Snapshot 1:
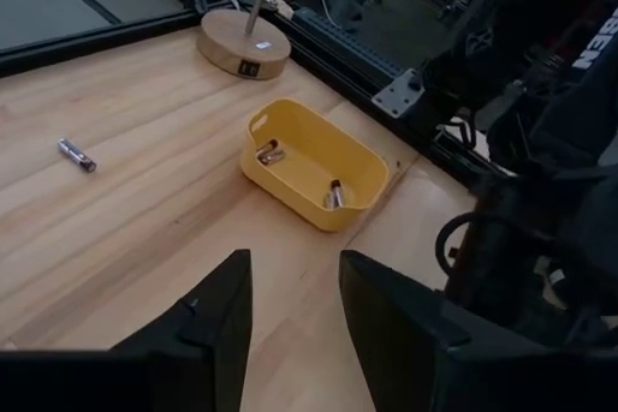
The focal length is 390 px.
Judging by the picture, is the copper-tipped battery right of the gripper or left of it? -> left
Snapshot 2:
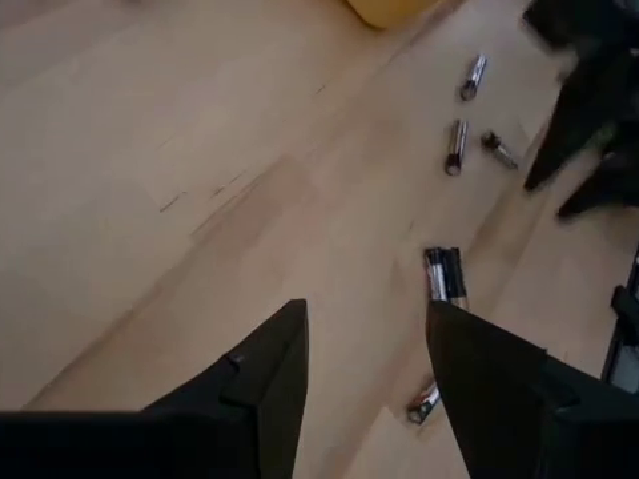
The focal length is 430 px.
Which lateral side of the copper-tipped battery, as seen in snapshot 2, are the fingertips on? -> left
